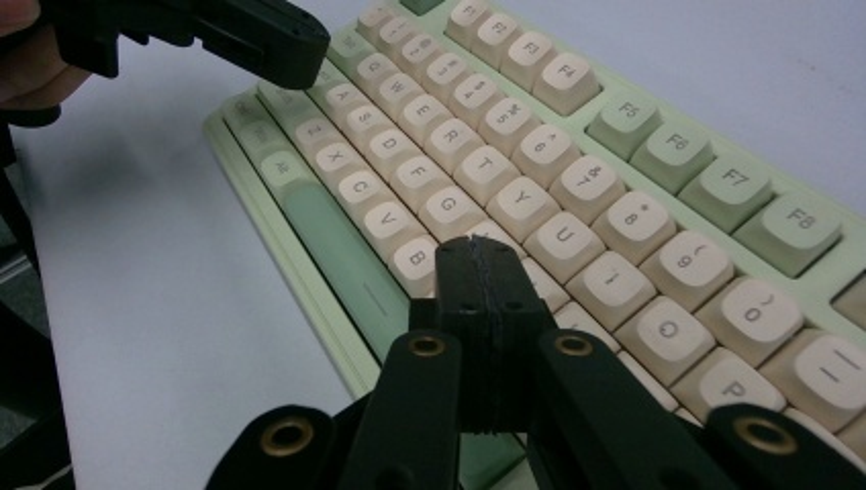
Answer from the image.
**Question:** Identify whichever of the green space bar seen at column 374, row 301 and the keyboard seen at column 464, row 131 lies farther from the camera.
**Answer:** Comparing the keyboard seen at column 464, row 131 and the green space bar seen at column 374, row 301, the more distant object is the keyboard.

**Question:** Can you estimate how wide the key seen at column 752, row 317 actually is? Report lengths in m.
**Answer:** The real-world width of the key seen at column 752, row 317 is close to 0.019 m.

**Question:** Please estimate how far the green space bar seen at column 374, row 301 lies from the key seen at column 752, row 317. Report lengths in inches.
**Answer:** Straight-line distance, the green space bar seen at column 374, row 301 to the key seen at column 752, row 317: 3.9 in.

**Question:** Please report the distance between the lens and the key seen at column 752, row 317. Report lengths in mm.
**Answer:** The key seen at column 752, row 317 is at a depth of 109 mm.

